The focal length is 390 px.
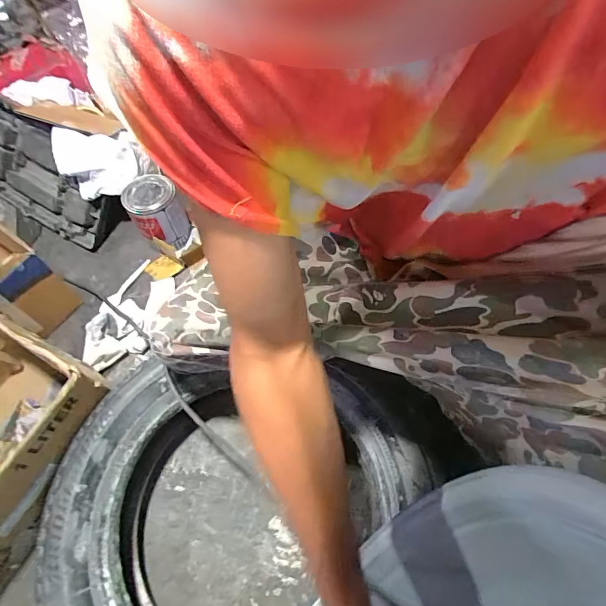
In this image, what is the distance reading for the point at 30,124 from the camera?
33.87 inches

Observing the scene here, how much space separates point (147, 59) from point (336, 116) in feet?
0.330

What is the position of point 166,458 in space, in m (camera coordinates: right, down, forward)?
(-0.227, 0.260, 0.657)

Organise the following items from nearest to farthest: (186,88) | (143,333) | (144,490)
1. (186,88)
2. (144,490)
3. (143,333)

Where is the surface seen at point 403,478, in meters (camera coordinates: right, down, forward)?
(0.133, 0.234, 0.523)

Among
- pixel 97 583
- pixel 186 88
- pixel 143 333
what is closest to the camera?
pixel 186 88

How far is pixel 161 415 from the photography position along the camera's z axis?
0.592 metres

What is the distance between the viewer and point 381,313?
1.315ft

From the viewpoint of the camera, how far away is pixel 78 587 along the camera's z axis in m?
0.469

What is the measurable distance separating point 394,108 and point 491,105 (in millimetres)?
51

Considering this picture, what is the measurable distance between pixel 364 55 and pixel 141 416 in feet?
1.811

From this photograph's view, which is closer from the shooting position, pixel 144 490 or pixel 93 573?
pixel 93 573

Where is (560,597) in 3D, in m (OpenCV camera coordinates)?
(0.234, 0.266, 0.357)

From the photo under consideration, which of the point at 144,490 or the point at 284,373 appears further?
the point at 144,490

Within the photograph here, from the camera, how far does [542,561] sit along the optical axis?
352mm

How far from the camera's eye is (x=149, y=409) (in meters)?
0.584

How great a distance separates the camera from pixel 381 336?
369mm

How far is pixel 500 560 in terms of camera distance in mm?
385

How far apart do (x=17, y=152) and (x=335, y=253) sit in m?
0.808

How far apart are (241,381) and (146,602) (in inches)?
16.63

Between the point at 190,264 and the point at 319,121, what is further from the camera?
the point at 190,264

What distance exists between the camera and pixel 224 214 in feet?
0.828

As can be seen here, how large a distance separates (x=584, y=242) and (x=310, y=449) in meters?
0.310
